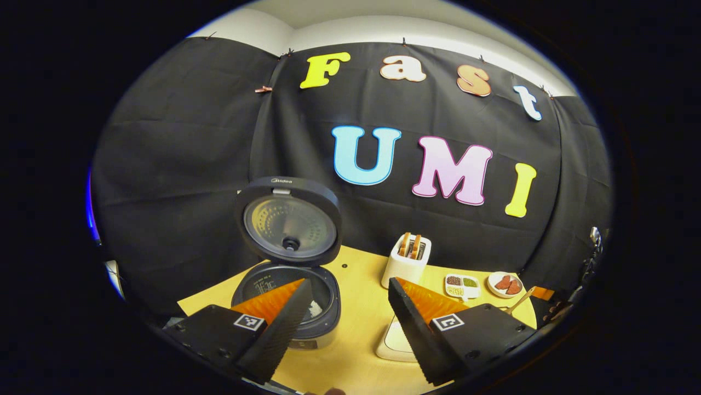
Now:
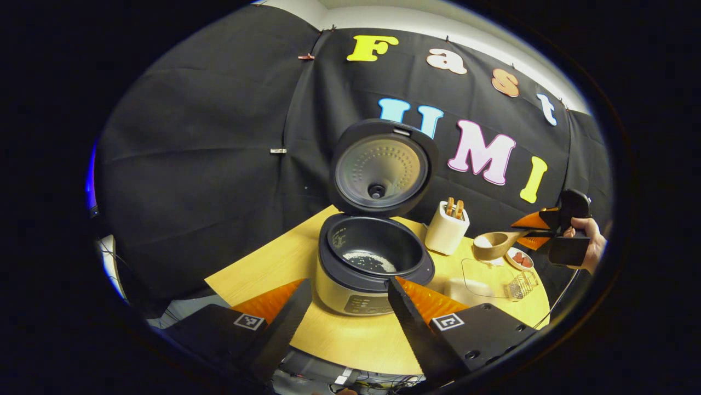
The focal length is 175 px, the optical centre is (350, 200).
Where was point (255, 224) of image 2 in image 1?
[233, 259]
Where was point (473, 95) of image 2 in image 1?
[435, 104]
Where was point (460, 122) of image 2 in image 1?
[421, 139]
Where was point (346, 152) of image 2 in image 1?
[245, 212]
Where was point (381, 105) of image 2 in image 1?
[334, 135]
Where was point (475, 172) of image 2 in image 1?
[446, 195]
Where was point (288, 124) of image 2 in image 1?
[252, 164]
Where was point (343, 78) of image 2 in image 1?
[297, 109]
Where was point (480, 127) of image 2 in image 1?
[446, 141]
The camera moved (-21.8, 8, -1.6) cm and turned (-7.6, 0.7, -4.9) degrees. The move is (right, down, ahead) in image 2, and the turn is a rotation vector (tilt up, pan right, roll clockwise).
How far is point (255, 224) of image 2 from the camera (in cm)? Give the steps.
In image 1: (233, 259)
Lens distortion: too large to triangulate
Depth by eye ≈ 92.1 cm
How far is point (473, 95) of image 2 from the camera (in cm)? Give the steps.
In image 1: (435, 104)
Lens distortion: too large to triangulate
Depth by eye ≈ 59.6 cm
